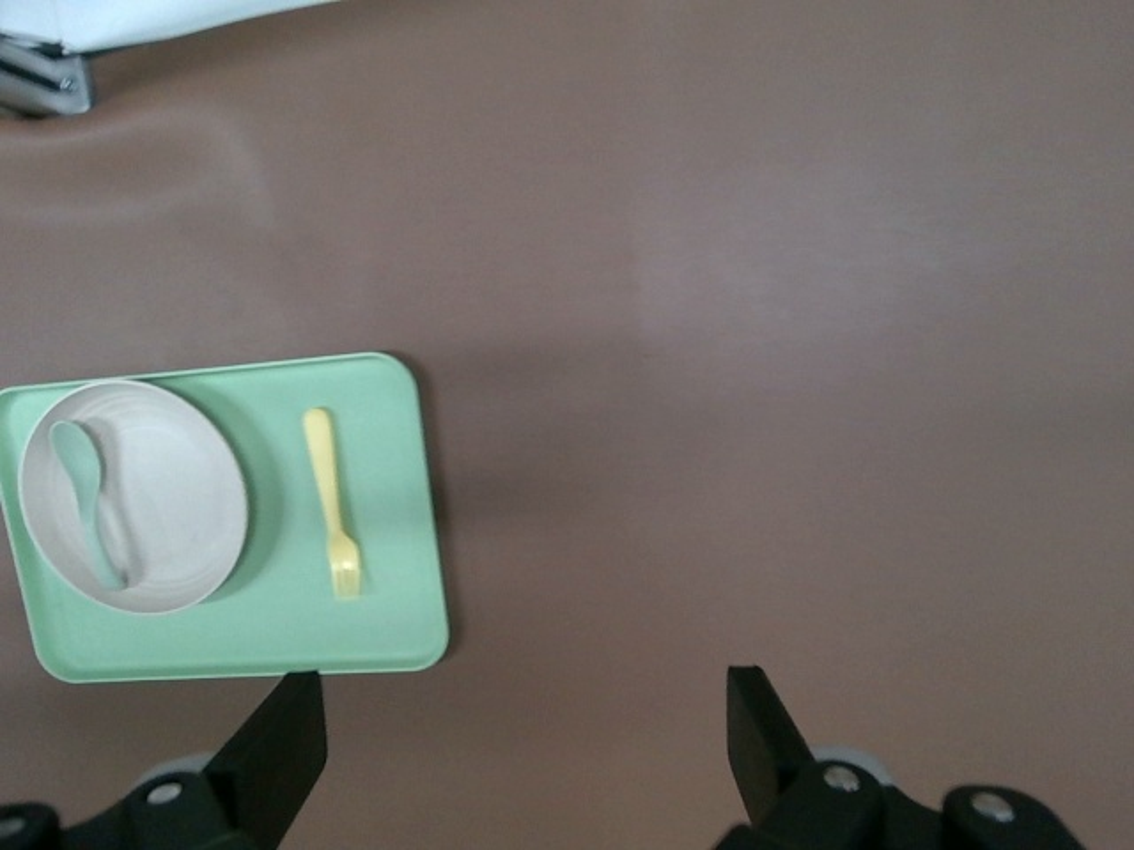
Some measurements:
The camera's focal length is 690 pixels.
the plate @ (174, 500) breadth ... 20 cm
